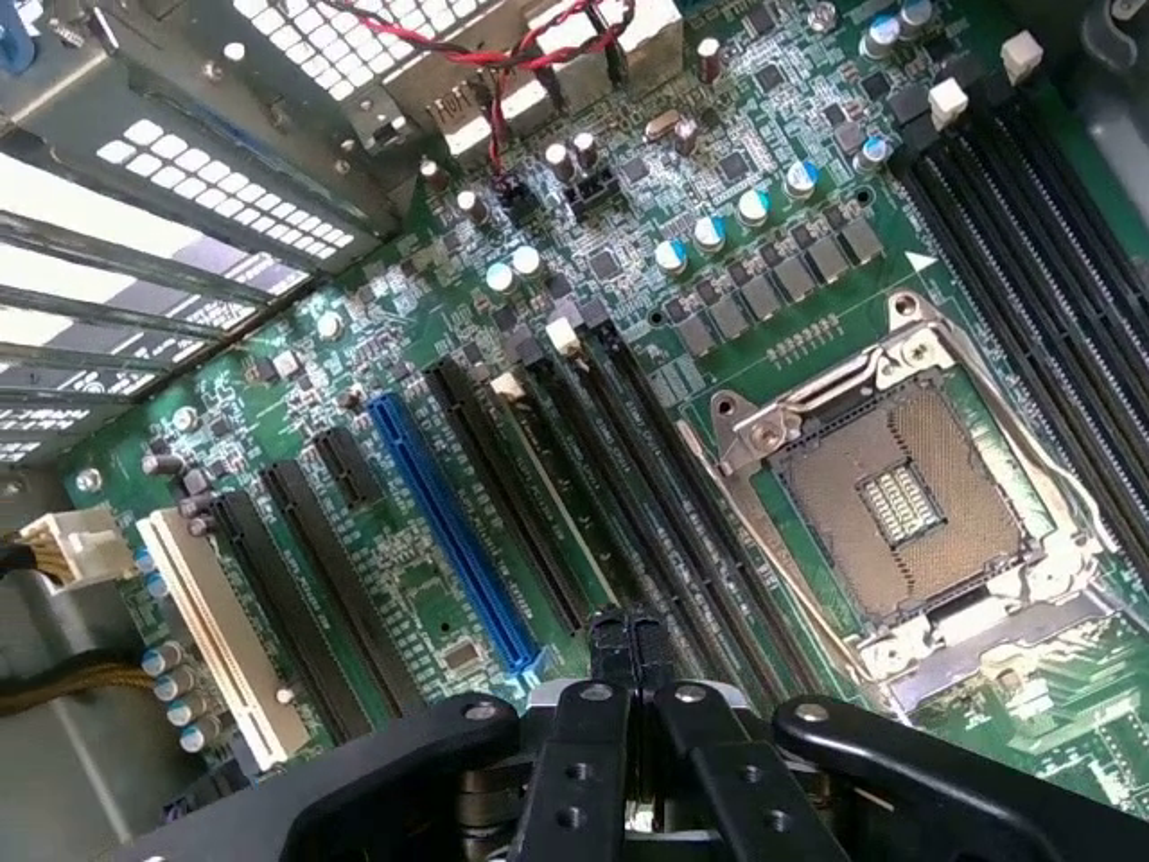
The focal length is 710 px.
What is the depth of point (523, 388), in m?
0.202
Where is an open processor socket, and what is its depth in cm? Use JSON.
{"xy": [889, 485], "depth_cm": 19.7}
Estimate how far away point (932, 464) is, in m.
0.194
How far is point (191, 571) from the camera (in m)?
0.216
